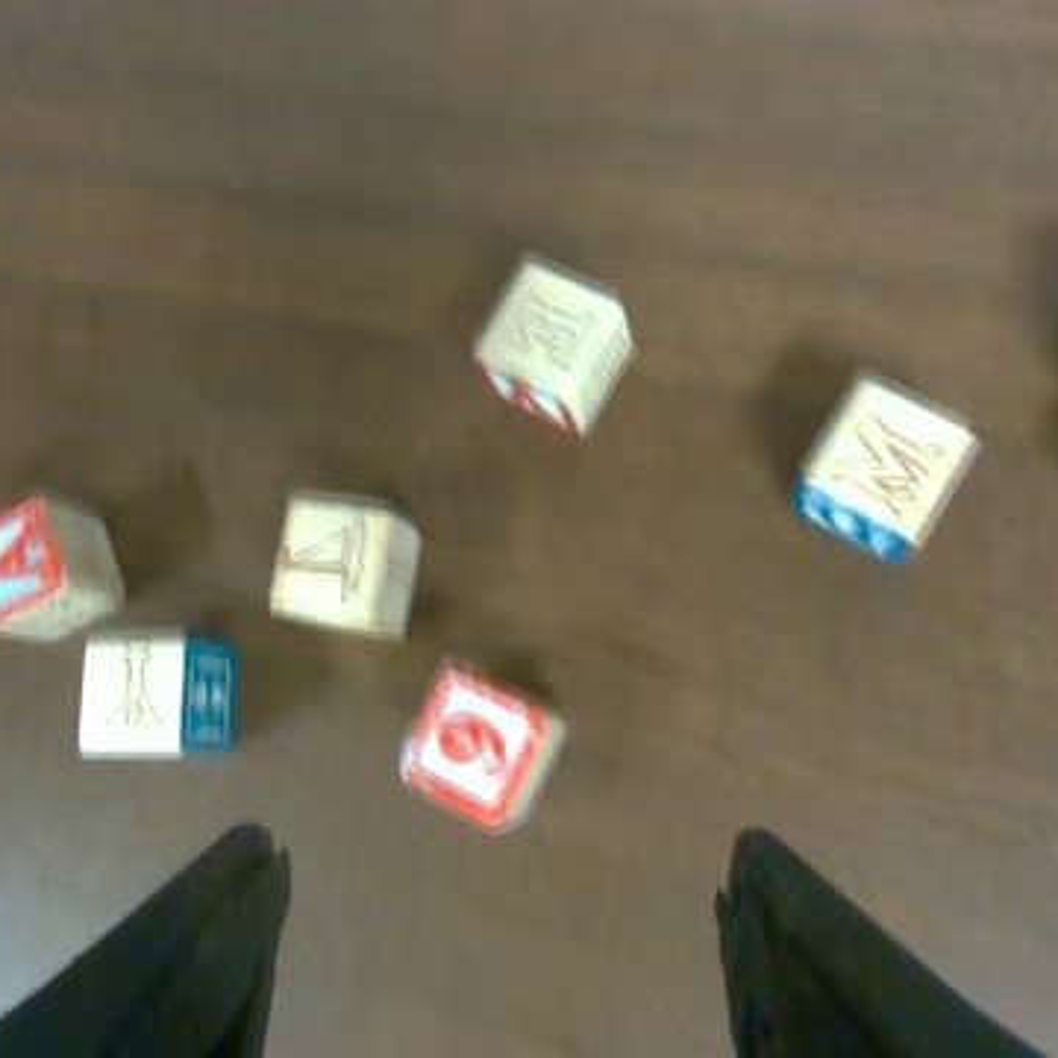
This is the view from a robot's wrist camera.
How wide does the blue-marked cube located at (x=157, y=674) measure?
0.041 m
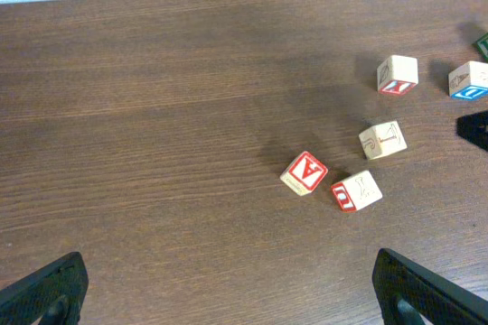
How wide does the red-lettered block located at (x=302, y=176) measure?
0.032 m
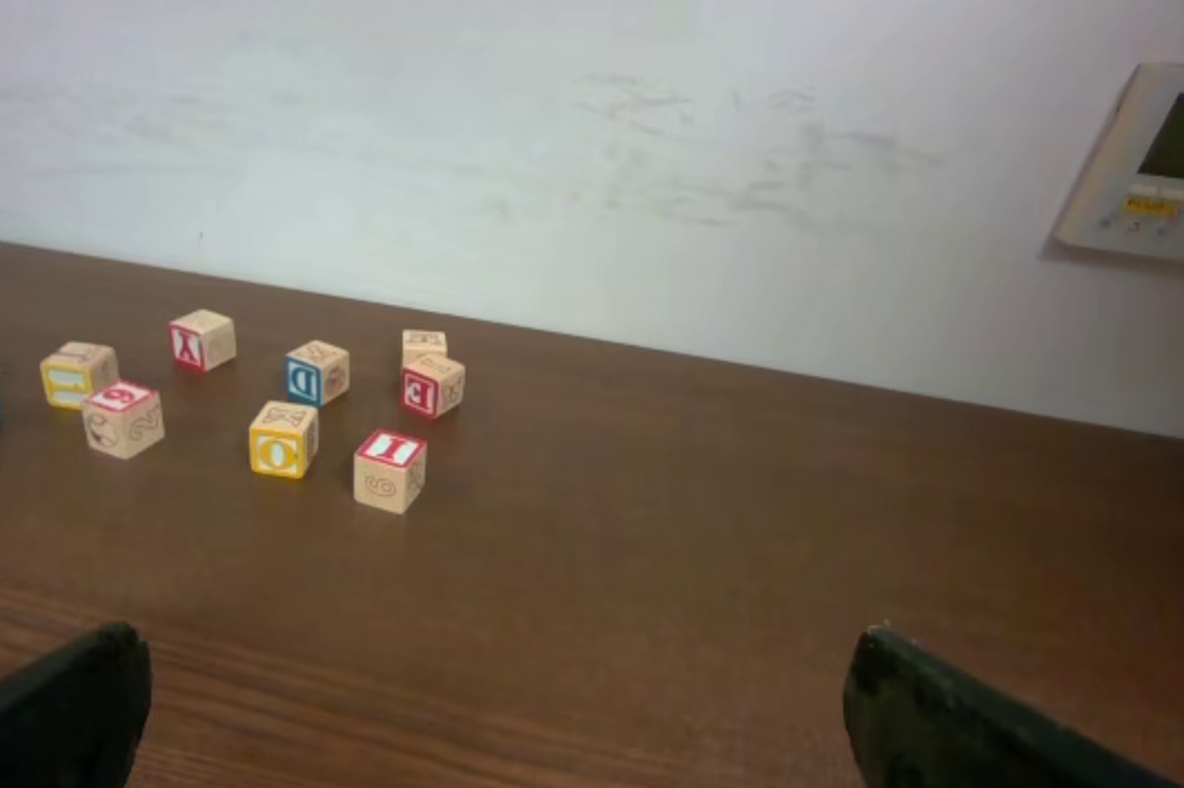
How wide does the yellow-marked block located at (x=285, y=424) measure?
0.037 m
